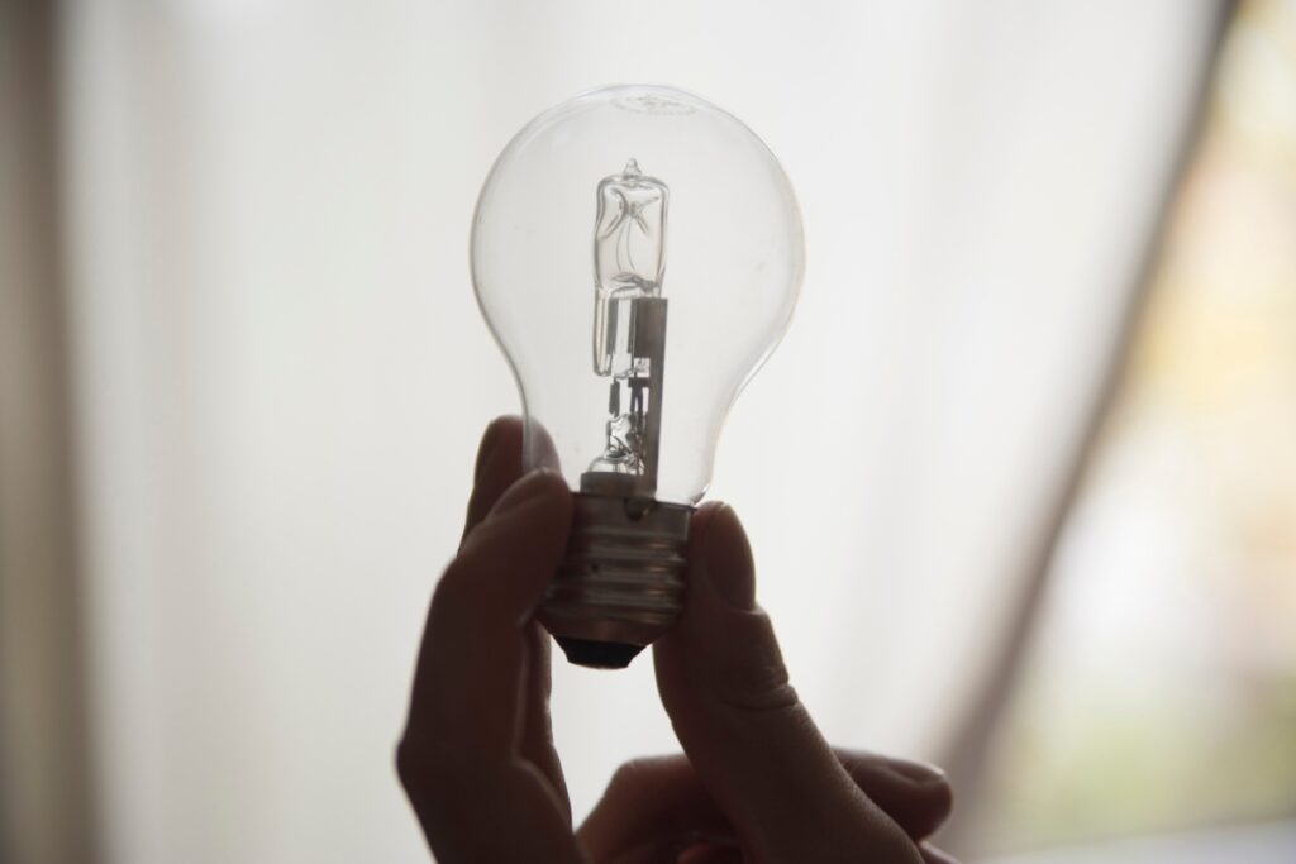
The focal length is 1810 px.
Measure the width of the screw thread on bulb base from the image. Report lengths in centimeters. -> 2.8 cm.
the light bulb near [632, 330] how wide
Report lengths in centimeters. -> 5.1 cm.
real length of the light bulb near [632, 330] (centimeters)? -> 10.1 cm.
